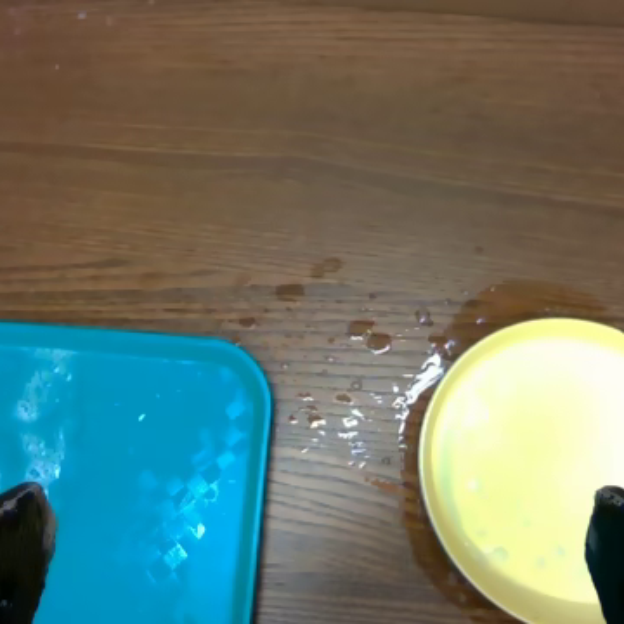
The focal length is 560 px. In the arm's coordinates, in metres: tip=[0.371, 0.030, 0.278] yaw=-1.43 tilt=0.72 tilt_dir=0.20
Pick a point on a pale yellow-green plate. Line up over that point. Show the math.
Pale yellow-green plate: at (576, 461)
Going straight down, the gripper lands at: (338, 488)
Gap right in the picture ≈ 0.152 m
Gap up in the picture ≈ 0.018 m
Picture right, in the arm's axes = (cos(yaw), sin(yaw)) = (cos(-1.43), sin(-1.43)) = (0.140, -0.990)
Picture up, in the arm's axes = (-sin(yaw), cos(yaw)) = (0.990, 0.140)
Move = gap right × picture right + gap up × picture up = 0.152 × (0.140, -0.990) + 0.018 × (0.990, 0.140) = (0.039, -0.148) m
Goal = tip + move = (0.371, 0.030) + (0.039, -0.148) = (0.410, -0.118) m
Length of the move = √(0.039² + (-0.148)²) = 0.153 m
Lined up before moving (within 0.02 m)? 0.153 ≥ 0.02, so no
